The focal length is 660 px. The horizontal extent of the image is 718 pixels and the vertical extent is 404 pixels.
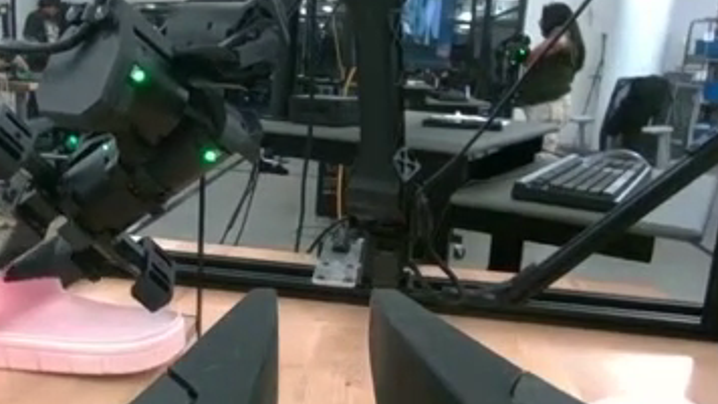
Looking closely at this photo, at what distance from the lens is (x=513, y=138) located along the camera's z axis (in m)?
1.298

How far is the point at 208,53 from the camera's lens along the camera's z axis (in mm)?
406

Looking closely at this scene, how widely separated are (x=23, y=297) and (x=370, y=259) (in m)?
0.408

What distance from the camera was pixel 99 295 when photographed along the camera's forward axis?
0.549m

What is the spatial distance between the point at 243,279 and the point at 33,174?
38.8 cm

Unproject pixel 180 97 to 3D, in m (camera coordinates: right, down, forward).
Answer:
(-0.110, -0.064, 0.391)

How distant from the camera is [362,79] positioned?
67.9 cm

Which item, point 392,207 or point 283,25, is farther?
point 392,207

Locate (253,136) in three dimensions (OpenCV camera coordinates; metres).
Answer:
(-0.076, -0.046, 0.459)

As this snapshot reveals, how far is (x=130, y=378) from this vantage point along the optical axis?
0.449 m

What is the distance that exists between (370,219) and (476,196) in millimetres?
421

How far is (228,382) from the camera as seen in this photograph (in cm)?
7.1

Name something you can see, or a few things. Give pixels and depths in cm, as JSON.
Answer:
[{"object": "slide", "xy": [23, 326], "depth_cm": 45.8}]

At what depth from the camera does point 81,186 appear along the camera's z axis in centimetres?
42.2

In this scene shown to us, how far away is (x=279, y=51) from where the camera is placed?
1.441 ft

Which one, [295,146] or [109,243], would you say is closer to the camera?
[109,243]

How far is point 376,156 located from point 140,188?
13.09 inches

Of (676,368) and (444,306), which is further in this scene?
(444,306)
